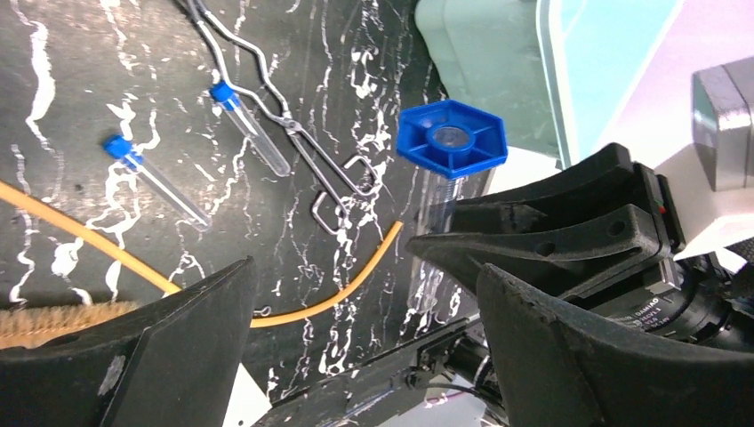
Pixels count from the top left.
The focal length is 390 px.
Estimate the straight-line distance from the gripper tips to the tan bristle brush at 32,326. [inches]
7.9

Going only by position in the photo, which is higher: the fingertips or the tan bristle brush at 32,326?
the fingertips

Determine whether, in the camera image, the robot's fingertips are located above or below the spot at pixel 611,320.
above

